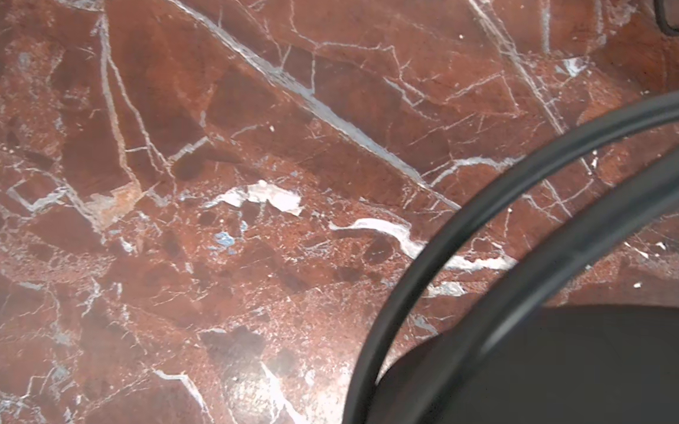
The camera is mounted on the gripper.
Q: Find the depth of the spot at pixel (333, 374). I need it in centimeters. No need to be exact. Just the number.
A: 23
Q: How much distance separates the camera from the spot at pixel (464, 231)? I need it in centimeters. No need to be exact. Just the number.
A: 9
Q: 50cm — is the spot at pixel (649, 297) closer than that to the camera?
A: Yes.
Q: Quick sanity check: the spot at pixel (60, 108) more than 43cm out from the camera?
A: No.
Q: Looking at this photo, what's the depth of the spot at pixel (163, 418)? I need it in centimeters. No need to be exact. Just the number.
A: 23
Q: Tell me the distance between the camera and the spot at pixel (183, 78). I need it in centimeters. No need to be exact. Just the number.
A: 24
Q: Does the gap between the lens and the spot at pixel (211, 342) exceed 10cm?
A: Yes.
